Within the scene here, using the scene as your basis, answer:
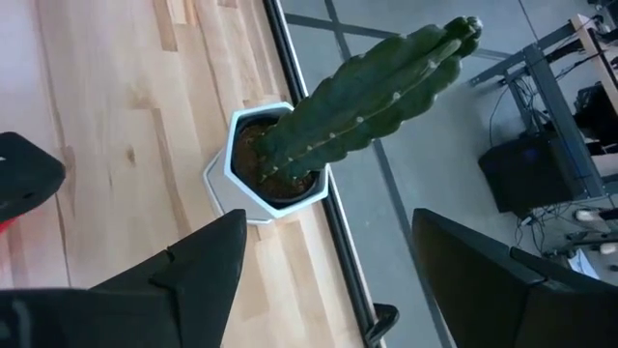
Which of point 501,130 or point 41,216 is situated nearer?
point 41,216

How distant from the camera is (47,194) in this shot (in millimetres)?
202

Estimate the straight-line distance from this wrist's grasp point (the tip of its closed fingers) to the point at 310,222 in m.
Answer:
0.423

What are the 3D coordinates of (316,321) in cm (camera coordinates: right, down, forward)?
(1.5, 22.8, 48.0)

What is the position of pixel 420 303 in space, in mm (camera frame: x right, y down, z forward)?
(662, 761, 1823)

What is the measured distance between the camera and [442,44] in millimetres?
205

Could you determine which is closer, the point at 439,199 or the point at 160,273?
the point at 160,273

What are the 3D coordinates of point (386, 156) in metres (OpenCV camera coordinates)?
(0.520, -0.104, 2.052)

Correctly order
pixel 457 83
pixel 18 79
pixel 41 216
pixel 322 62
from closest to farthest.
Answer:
pixel 41 216 < pixel 18 79 < pixel 322 62 < pixel 457 83

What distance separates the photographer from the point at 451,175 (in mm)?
2368

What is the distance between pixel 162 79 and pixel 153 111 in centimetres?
5.5

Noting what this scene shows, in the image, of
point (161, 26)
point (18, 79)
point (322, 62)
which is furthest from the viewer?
point (322, 62)

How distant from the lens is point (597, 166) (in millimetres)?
2208

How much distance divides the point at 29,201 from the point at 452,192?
96.79 inches

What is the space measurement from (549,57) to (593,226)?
1.710 m

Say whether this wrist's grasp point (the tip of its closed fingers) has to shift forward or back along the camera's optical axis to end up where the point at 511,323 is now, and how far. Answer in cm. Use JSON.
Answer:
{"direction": "back", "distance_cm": 4.5}

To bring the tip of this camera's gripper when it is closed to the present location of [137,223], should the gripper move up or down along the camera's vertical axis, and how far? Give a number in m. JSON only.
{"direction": "down", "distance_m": 0.046}

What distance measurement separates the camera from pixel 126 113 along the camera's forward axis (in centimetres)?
42.4

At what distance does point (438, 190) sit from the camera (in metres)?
2.232

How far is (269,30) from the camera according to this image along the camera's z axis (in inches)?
23.85

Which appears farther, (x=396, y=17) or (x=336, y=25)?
(x=396, y=17)

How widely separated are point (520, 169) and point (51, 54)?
2818mm

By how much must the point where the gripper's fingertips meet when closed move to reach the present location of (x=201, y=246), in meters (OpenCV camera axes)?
(-0.036, 0.000, -0.033)

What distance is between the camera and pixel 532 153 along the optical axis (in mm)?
2321

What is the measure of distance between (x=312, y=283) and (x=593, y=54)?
9.143ft

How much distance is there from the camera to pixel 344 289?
524 millimetres

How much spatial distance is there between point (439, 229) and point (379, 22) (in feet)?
8.875
